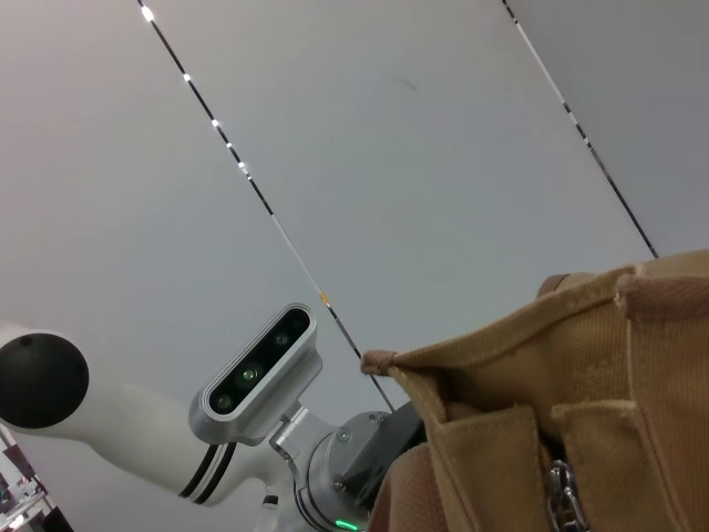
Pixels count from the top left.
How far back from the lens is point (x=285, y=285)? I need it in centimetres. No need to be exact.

86

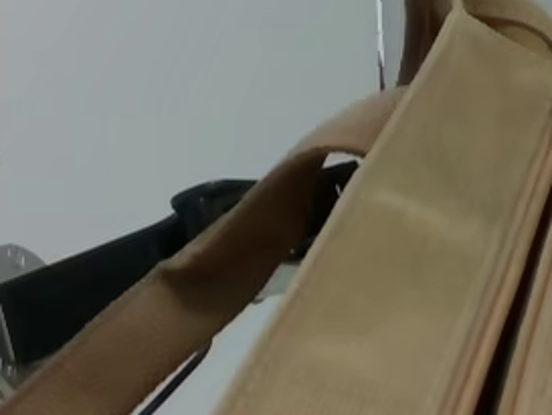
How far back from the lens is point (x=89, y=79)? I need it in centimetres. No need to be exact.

91

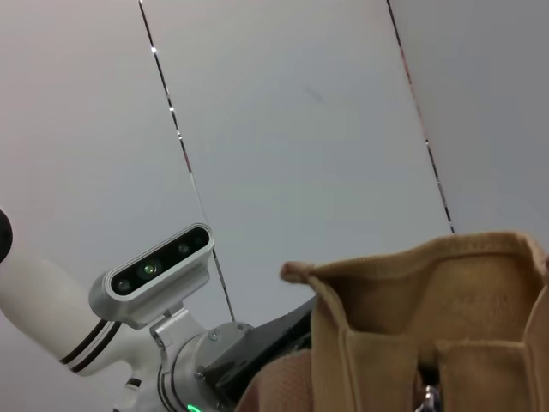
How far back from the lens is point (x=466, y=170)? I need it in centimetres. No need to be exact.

87

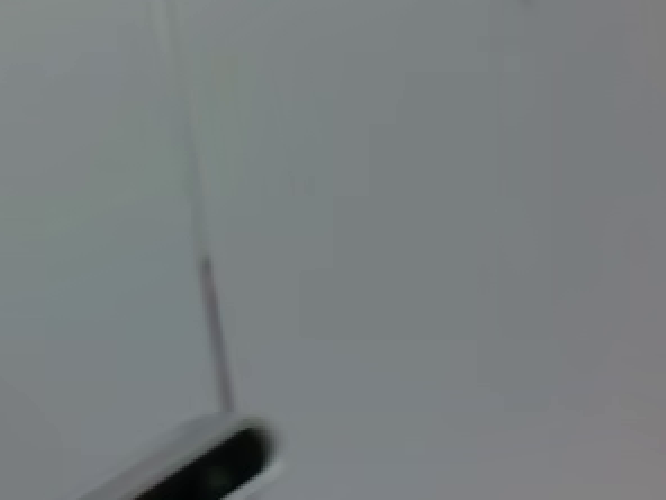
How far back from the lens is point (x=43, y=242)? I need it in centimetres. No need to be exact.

89

